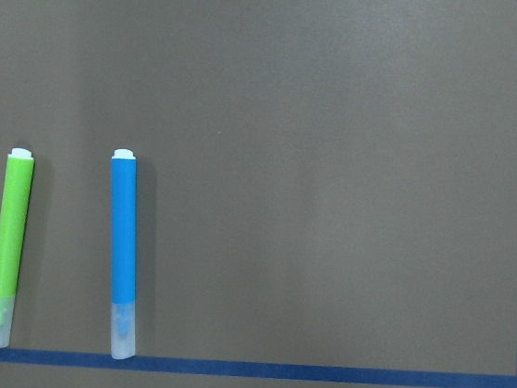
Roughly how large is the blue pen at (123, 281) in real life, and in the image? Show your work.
Actual span ≈ 13.5 cm
Edges: (123, 149), (123, 358)
Span in the image = 358 - 149 = 209 px
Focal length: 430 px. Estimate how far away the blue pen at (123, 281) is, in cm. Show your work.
Depth = focal length · actual span / span in the image = 430 · 13.5 / 209 = 27.8 cm
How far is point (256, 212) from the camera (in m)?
0.276
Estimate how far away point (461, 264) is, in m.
0.266
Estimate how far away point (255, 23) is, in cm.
27.3
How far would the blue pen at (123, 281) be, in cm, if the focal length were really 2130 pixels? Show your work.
Depth = focal length · actual span / span in the image = 2130 · 13.5 / 209 = 137.6 cm
